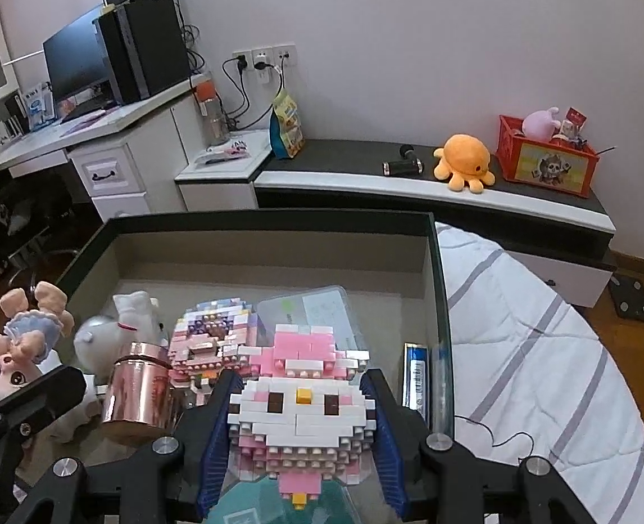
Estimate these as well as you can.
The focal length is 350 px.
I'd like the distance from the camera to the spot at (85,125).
0.936 metres
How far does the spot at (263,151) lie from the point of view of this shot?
1.166 metres
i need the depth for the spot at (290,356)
0.108 metres
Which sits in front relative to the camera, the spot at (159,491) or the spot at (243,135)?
the spot at (159,491)
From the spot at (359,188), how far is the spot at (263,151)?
0.402 metres
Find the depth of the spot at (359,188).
0.984 metres
